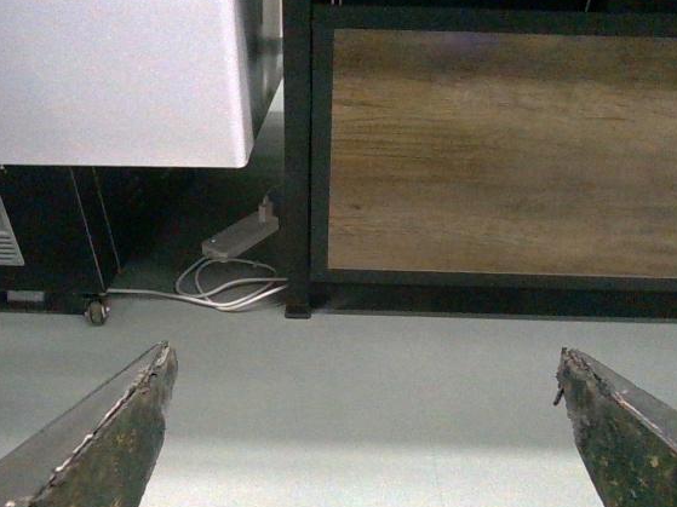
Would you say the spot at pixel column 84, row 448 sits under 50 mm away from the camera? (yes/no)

No.

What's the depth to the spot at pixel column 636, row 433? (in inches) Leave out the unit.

3.1

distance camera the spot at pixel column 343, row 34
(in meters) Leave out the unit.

0.677

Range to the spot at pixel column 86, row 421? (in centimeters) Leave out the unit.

7.1

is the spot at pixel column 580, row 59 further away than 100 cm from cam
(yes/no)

No.

